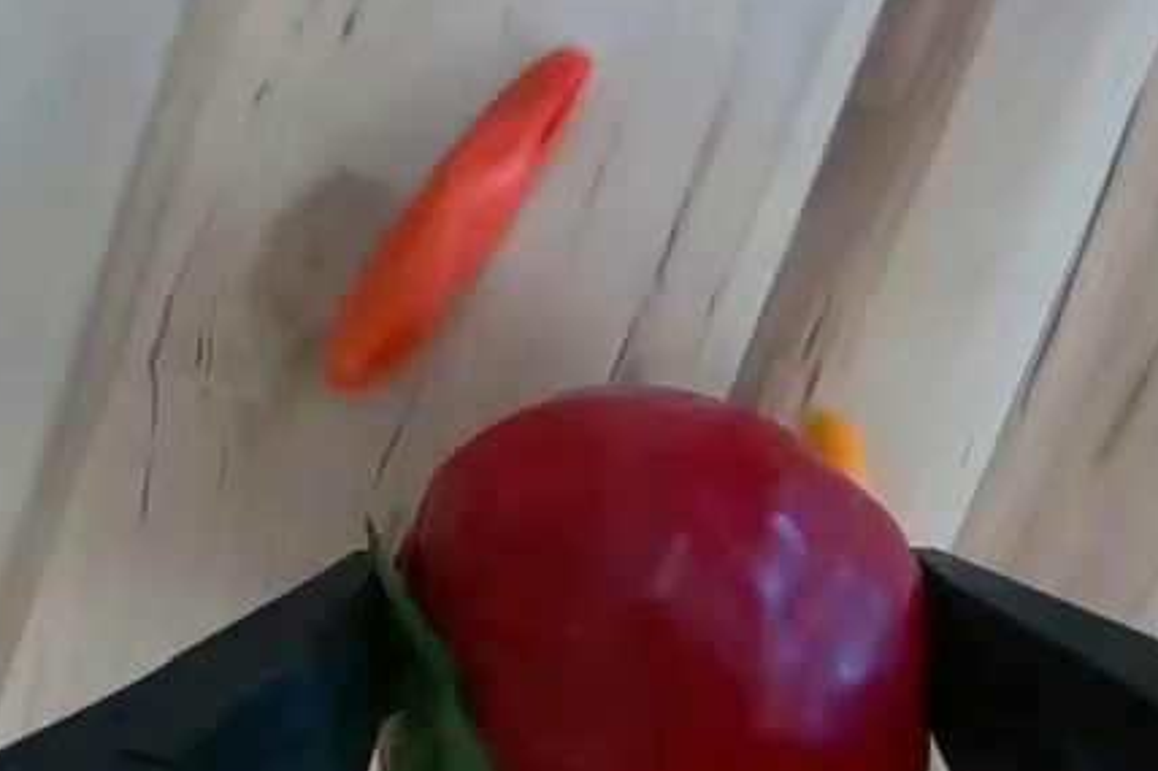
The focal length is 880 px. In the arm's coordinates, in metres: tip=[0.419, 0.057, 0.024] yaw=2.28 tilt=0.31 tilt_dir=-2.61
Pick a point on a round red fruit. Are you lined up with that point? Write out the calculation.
Round red fruit: at (642, 656)
Going straight down, the gripper lands at: (664, 584)
Gap right in the picture ≈ -0.006 m
Gap up in the picture ≈ 0.000 m
Picture right, in the arm's axes = (cos(yaw), sin(yaw)) = (cos(2.28), sin(2.28)) = (-0.651, 0.759)
Picture up, in the arm's axes = (-sin(yaw), cos(yaw)) = (-0.759, -0.651)
Move = gap right × picture right + gap up × picture up = -0.006 × (-0.651, 0.759) + 0.000 × (-0.759, -0.651) = (0.004, -0.005) m
New position = tip + move = (0.419, 0.057) + (0.004, -0.005) = (0.423, 0.052) m
Distance to move = √(0.004² + (-0.005)²) = 0.006 m
Lined up (within 0.02 m)? 0.006 < 0.02, so yes
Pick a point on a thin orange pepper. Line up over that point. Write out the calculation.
Thin orange pepper: at (455, 215)
Going straight down, the gripper lands at: (664, 584)
Gap right in the picture ≈ -0.027 m
Gap up in the picture ≈ 0.048 m
Picture right, in the arm's axes = (cos(yaw), sin(yaw)) = (cos(2.28), sin(2.28)) = (-0.651, 0.759)
Picture up, in the arm's axes = (-sin(yaw), cos(yaw)) = (-0.759, -0.651)
Move = gap right × picture right + gap up × picture up = -0.027 × (-0.651, 0.759) + 0.048 × (-0.759, -0.651) = (-0.019, -0.052) m
New position = tip + move = (0.419, 0.057) + (-0.019, -0.052) = (0.400, 0.005) m
Distance to move = √((-0.019)² + (-0.052)²) = 0.055 m
Already lined up (within 0.02 m)? 0.055 ≥ 0.02, so no
